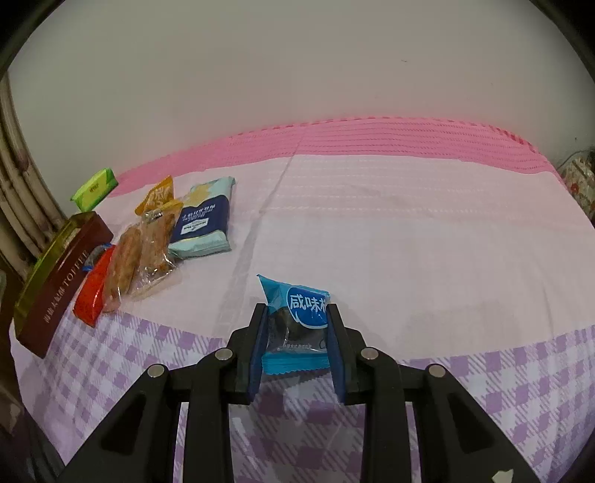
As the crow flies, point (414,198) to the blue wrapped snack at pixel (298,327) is 6.6 inches.
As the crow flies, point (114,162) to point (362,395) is 30.7 inches.
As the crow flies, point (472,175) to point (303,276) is 9.5 inches.
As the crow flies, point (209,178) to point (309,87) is 9.6 inches.
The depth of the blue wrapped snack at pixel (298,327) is 4.0 inches.
